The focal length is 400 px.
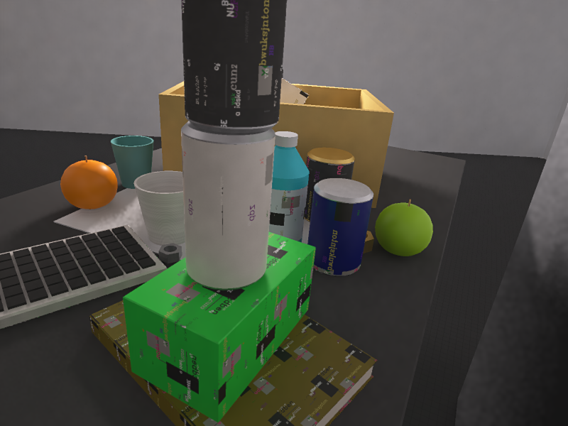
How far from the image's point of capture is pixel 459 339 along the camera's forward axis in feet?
5.280

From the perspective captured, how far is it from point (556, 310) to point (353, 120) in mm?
430

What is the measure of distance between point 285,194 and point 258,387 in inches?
9.87

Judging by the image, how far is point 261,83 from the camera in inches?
9.79

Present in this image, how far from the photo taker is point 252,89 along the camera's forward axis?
24.7 centimetres

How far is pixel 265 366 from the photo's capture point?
13.36 inches

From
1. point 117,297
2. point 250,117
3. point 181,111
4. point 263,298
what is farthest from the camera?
point 181,111

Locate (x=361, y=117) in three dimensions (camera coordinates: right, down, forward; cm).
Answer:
(12.5, -15.6, 64.6)

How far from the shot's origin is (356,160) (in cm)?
67.7

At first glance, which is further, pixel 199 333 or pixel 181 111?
pixel 181 111

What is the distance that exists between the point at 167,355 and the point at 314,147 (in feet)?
1.497

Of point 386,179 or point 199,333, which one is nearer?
point 199,333

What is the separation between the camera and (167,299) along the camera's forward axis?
0.291 m

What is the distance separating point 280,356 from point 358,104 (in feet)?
2.178

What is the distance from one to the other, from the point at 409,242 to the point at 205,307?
1.089ft

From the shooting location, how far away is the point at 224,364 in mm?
272

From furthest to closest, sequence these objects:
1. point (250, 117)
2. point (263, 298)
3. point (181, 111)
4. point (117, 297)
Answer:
point (181, 111) > point (117, 297) > point (263, 298) > point (250, 117)

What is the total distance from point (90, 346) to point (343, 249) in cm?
29.2

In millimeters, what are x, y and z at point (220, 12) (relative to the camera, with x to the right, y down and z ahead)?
(-36, -114, 225)

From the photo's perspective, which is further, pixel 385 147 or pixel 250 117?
pixel 385 147

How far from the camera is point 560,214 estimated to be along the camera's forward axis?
2.395 ft

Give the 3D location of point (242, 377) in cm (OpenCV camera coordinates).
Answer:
(-3.2, 12.7, 30.5)

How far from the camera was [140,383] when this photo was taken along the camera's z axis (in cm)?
33.5
